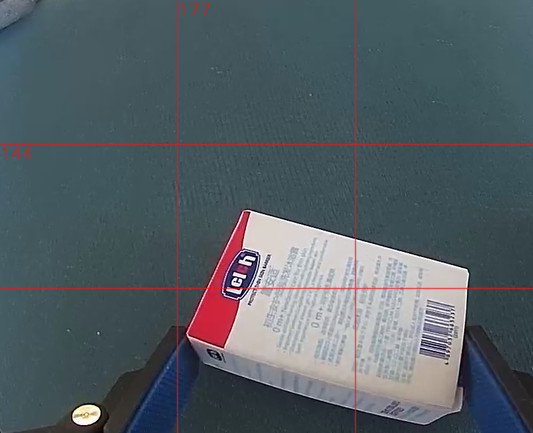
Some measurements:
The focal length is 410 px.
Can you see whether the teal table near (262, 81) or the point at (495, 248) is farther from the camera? teal table near (262, 81)
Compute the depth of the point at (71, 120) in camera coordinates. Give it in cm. 18.1
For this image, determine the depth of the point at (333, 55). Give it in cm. 18.9
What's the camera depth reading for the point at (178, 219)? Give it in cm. 15.4
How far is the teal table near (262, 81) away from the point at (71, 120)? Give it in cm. 9.6
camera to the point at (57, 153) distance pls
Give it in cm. 17.2
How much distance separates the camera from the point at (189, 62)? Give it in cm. 19.2
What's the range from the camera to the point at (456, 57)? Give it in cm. 18.7
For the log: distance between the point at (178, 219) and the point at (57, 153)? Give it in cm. 7.4
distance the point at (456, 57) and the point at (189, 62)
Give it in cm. 13.8
